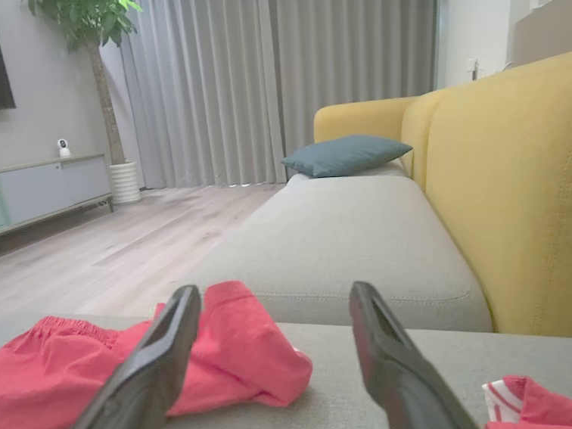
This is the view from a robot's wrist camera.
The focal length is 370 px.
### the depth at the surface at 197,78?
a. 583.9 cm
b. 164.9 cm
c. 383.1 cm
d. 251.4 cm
c

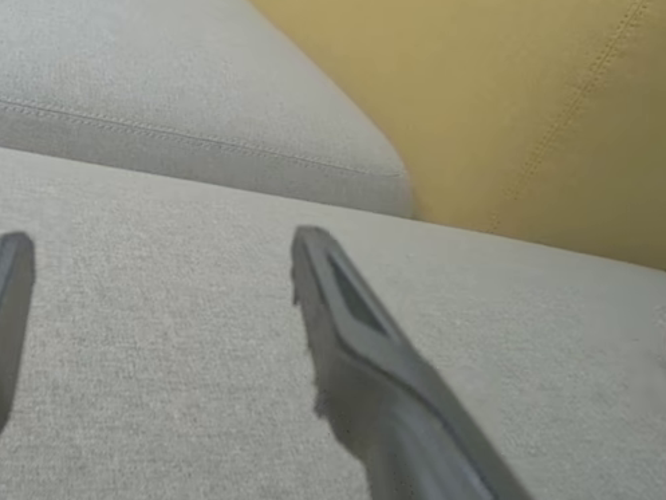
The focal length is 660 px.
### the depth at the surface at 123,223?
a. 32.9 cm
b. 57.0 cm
a

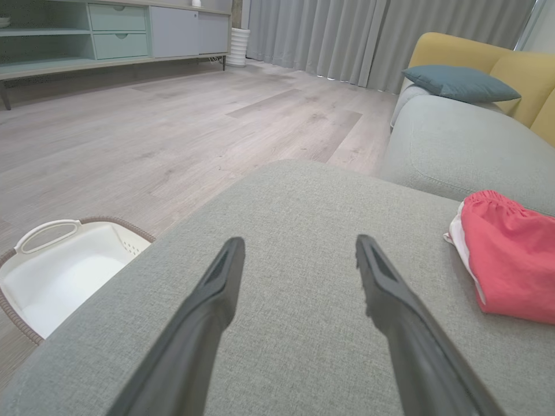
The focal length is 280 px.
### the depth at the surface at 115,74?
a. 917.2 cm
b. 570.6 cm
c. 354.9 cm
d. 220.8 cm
d

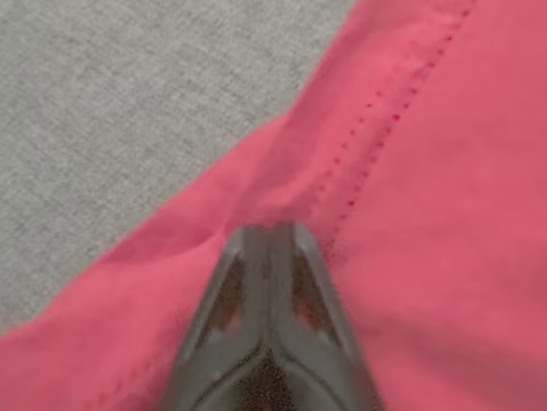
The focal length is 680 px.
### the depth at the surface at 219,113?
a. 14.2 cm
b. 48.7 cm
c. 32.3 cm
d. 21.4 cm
a

